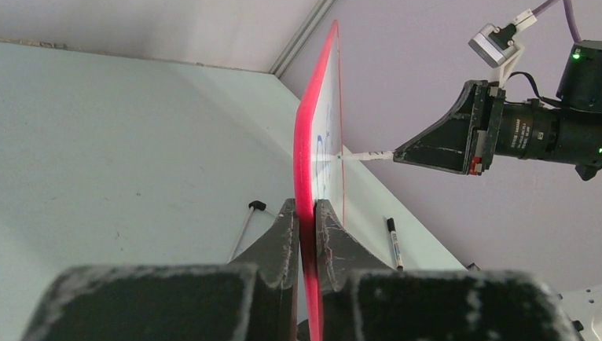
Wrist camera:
How far is the spot at x=490, y=81 from where the picture was taken? Roughly is fine. Use a full sentence. -> The spot at x=490, y=81 has a depth from the camera of 35 centimeters.
What distance separates the spot at x=369, y=109 from the camera? Roughly is fine. Use a full sentence. -> The range from the camera to the spot at x=369, y=109 is 85 centimeters.
Work out how far the spot at x=553, y=108 is from the camera's viewpoint. Roughly is fine. Use a full sentence. -> The range from the camera to the spot at x=553, y=108 is 33 centimeters.
From where this photo was taken, how far away is the spot at x=269, y=201? Roughly is fine. Use a full sentence. -> The z-distance from the camera to the spot at x=269, y=201 is 51 centimeters.
Is the spot at x=92, y=315 in excess of 2 centimeters from the lens? -> yes
the spot at x=180, y=101 vs the spot at x=34, y=215, which is further away
Use a full sentence. -> Of the spot at x=180, y=101 and the spot at x=34, y=215, the more remote from the camera is the spot at x=180, y=101.
I'd like to know the distance between the spot at x=180, y=101 and the spot at x=269, y=201. Roughly is fine. Use a full sentence. -> Measured point to point, the spot at x=180, y=101 and the spot at x=269, y=201 are 22 centimeters apart.
Please compute the straight-line distance between the spot at x=34, y=215 and the spot at x=369, y=109. Roughly is fine. Use a full sentence. -> Going straight from the spot at x=34, y=215 to the spot at x=369, y=109 covers 71 centimeters.
